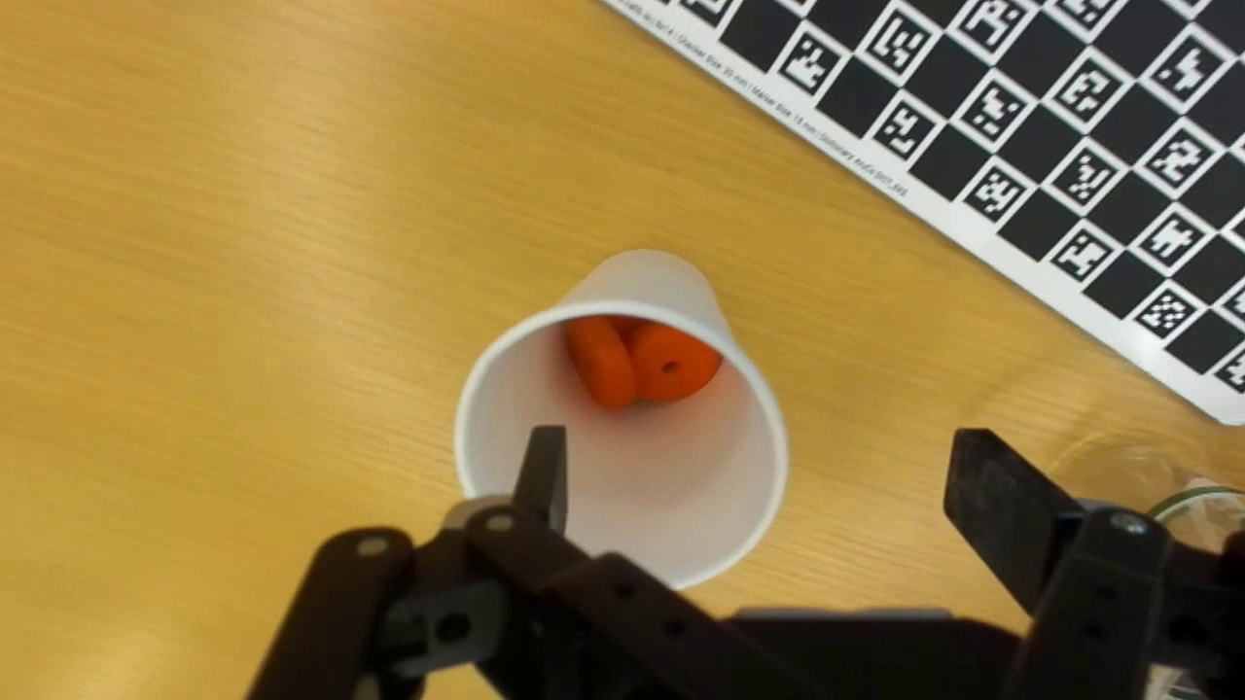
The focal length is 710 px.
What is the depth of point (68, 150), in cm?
28.2
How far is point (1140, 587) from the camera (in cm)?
9.3
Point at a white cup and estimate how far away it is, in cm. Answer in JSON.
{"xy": [670, 486], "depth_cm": 23.6}
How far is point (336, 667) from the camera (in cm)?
8.4
